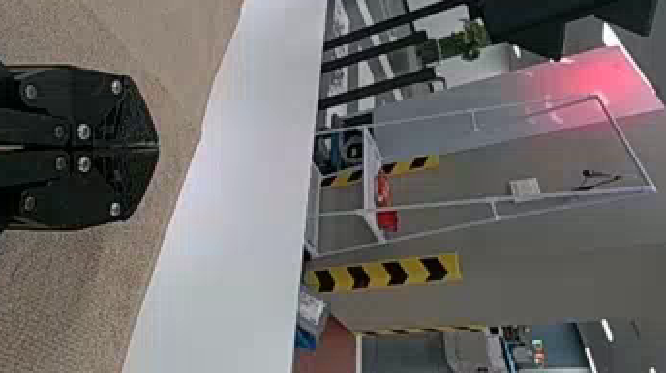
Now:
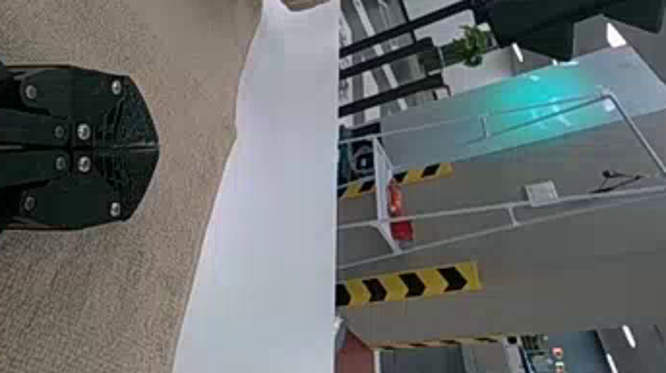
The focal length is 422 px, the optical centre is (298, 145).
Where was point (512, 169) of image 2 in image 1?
[498, 164]
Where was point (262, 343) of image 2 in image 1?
[223, 316]
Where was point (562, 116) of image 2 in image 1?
[551, 114]
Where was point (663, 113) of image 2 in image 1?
[647, 115]
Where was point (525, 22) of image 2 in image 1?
[517, 20]
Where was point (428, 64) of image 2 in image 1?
[426, 56]
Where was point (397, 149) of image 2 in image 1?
[388, 140]
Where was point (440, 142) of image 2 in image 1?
[430, 134]
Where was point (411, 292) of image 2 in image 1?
[393, 281]
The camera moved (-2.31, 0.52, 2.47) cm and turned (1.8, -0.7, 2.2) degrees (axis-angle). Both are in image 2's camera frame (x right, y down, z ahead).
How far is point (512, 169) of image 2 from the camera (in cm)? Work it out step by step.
In image 1: (498, 164)
Lens distortion: small
Corrected for the turn = (498, 164) rotated by (-1.8, 0.7, -2.2) degrees = (506, 170)
Shift in x = 506 - 512 = -6 px, too small to triangulate
Depth ~ 214.7 cm
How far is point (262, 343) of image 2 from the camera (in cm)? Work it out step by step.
In image 1: (223, 316)
Lens distortion: small
Corrected for the turn = (223, 316) rotated by (-1.8, 0.7, -2.2) degrees = (234, 334)
Shift in x = 234 - 262 = -28 px
Pixels from centre = 234 - 298 = -64 px
Depth = (focal length * move right - pixels from centre * move ahead) / shift = (422 * (-2.31) - (-64) * 2.47) / (-28) = (-974.82 - (-158.08)) / (-28) = -816.74 / (-28) = 29.2 cm
